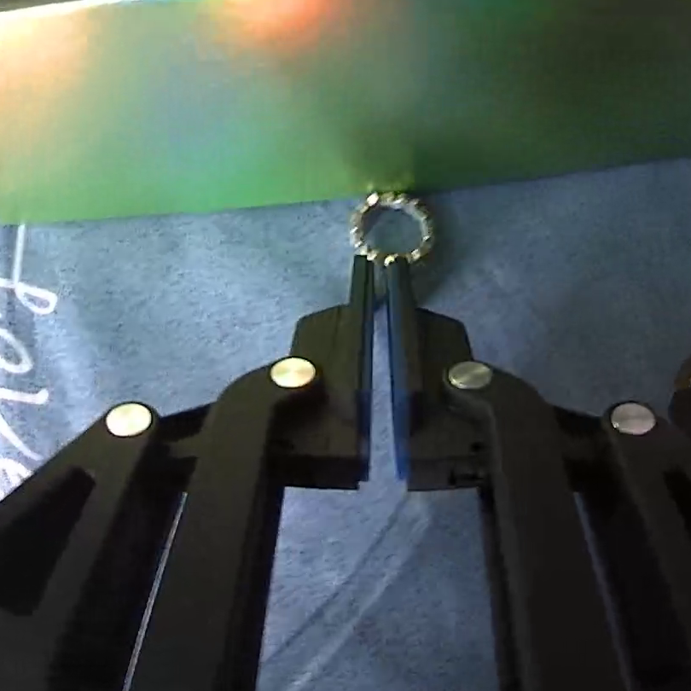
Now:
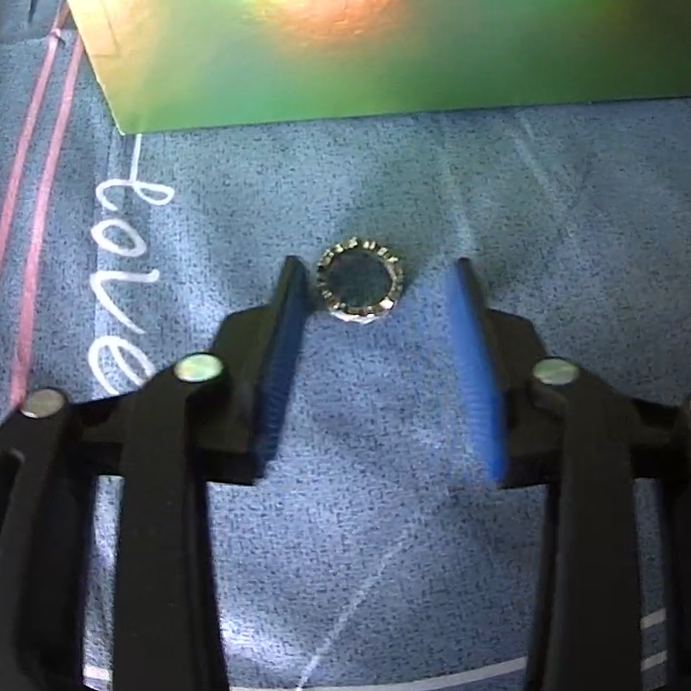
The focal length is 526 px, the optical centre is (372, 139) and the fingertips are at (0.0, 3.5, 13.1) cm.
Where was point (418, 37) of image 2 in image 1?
[329, 122]
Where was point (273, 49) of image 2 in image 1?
[160, 139]
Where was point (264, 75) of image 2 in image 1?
[149, 165]
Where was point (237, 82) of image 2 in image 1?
[119, 173]
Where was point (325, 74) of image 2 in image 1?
[219, 162]
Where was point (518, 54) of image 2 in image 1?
[449, 133]
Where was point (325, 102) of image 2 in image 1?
[220, 191]
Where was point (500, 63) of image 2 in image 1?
[427, 144]
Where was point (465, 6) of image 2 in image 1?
[387, 87]
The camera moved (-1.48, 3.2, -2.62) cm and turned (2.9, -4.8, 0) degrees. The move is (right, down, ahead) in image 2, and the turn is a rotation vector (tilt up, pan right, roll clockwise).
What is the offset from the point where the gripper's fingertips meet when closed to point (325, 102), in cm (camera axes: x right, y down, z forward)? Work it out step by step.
Match in image 1: (220, 191)
Lens distortion: small
With the camera's turn undone = (220, 191) rotated by (-2.9, 4.8, 0) degrees = (266, 217)
Shift in y = 217 - 102 = 115 px
Pixels from centre = 217 - 139 = 78 px
Depth = (focal length × move down - pixels from centre × move ahead) / shift = (526 × 3.2 - 78 × (-2.62)) / 115 = (1683.2 - (-204.36)) / 115 = 1887.56 / 115 = 16.4 cm
Right of the camera = (x - centre x) × depth / focal length = (325 - 372) × 16.4 / 526 = -1.5 cm
Down from the camera = (y - centre y) × depth / focal length = (102 - 139) × 16.4 / 526 = -1.2 cm
From the fingertips = (right, down, depth) - fingertips = (-1.5, -1.2, 16.4) - (0.0, 3.5, 13.1) = (-1.5, -4.7, 3.3) cm
Would closing now pinch that exact spot? no
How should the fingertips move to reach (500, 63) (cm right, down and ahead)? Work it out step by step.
Match in image 1: (427, 144)
Lens distortion: small
With the camera's turn undone = (427, 144) rotated by (-2.9, 4.8, 0) degrees = (472, 171)
Shift in y = 171 - 63 = 108 px
Pixels from centre = 171 - 139 = 32 px
Depth = (focal length × move down - pixels from centre × move ahead) / shift = (526 × 3.2 - 32 × (-2.62)) / 108 = (1683.2 - (-83.84)) / 108 = 1767.04 / 108 = 16.4 cm
Right of the camera = (x - centre x) × depth / focal length = (500 - 372) × 16.4 / 526 = 4.0 cm
Down from the camera = (y - centre y) × depth / focal length = (63 - 139) × 16.4 / 526 = -2.4 cm
From the fingertips = (right, down, depth) - fingertips = (4.0, -2.4, 16.4) - (0.0, 3.5, 13.1) = (4.0, -5.9, 3.3) cm
Would closing now pinch that exact spot? no
